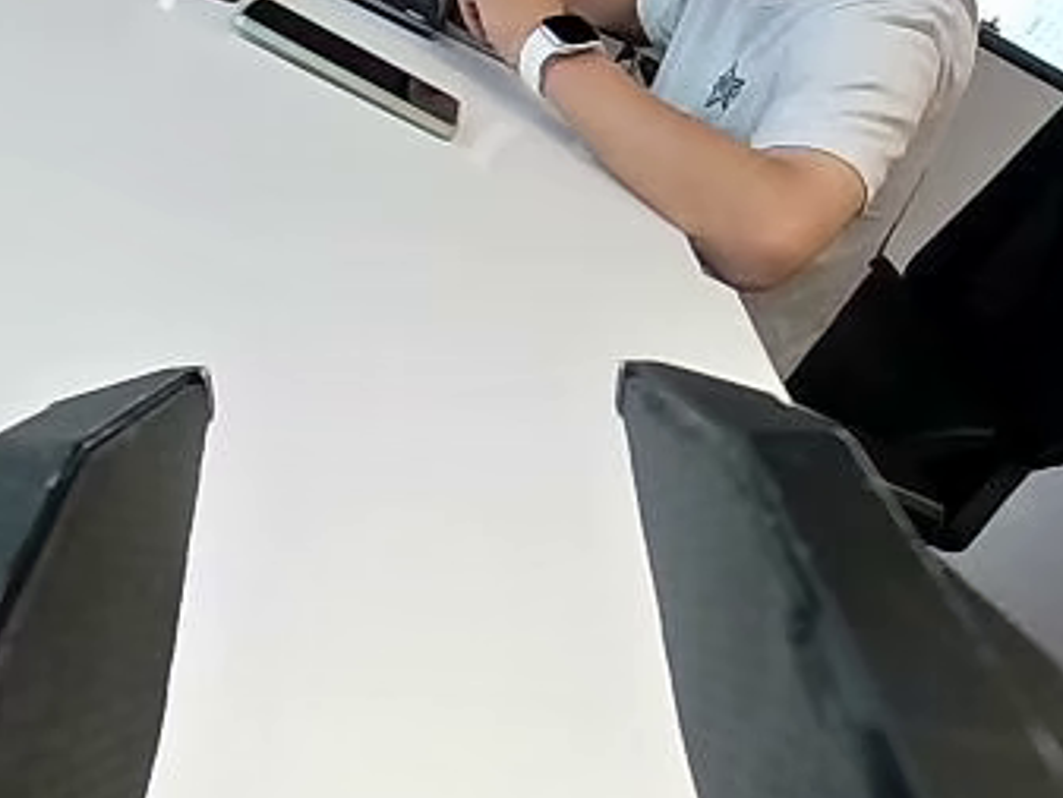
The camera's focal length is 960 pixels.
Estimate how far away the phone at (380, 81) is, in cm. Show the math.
True span ≈ 14.4 cm
Edge pixels: (243, 13), (455, 118)
Span in pixels = √((455 - 243)² + (118 - 13)²) = 237 px
Distance from the camera = focal length × true span / span in pixels = 960 × 14.4 / 237 = 58.3 cm
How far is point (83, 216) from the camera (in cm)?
35.3
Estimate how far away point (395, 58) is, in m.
0.692
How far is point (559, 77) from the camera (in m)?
0.711
